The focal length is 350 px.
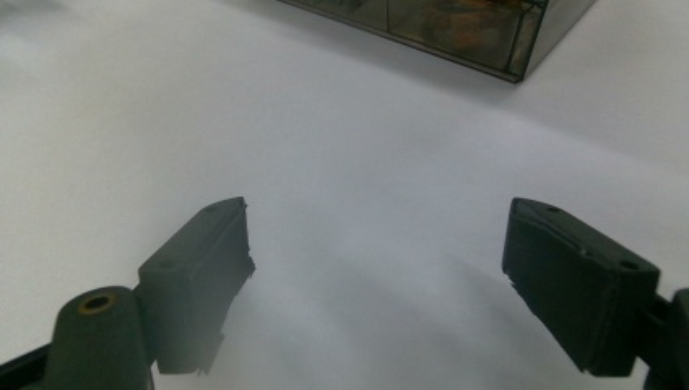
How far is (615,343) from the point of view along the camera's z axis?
0.204 feet

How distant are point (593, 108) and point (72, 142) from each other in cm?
26.0

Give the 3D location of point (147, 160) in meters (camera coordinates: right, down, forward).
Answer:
(-0.097, -0.017, 0.174)

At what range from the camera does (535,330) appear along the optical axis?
0.347 ft

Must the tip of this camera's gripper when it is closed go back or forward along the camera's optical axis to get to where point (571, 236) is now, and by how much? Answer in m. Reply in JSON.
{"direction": "back", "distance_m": 0.043}

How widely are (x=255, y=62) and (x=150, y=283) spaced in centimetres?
17.9

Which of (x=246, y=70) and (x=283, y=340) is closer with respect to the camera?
(x=283, y=340)

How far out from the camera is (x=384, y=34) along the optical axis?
0.20 metres

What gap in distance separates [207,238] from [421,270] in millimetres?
76

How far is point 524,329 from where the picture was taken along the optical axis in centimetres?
10.6

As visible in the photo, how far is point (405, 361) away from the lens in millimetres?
106

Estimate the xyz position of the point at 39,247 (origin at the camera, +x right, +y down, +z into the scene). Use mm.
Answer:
(-131, 23, 151)

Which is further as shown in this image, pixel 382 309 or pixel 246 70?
pixel 246 70

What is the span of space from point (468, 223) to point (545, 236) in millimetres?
55

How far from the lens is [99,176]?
172mm

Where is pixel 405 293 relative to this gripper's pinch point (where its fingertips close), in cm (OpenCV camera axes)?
(1.2, 2.6, 0.6)

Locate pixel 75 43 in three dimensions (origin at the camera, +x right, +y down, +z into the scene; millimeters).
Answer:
(-199, -112, 260)

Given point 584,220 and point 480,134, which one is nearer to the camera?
point 584,220

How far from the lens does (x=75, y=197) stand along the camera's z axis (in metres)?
0.17

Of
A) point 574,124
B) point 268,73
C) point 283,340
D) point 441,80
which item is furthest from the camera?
point 268,73

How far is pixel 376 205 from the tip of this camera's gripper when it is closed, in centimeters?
2.8

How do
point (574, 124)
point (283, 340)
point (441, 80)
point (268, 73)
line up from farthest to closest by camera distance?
1. point (268, 73)
2. point (441, 80)
3. point (574, 124)
4. point (283, 340)

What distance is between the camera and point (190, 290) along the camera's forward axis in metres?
0.06

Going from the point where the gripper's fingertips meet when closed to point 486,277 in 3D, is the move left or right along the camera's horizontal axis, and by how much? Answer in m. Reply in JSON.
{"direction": "right", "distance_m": 0.039}

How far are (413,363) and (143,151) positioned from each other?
0.16 metres

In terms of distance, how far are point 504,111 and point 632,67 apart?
0.219ft

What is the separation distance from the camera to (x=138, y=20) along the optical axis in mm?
268
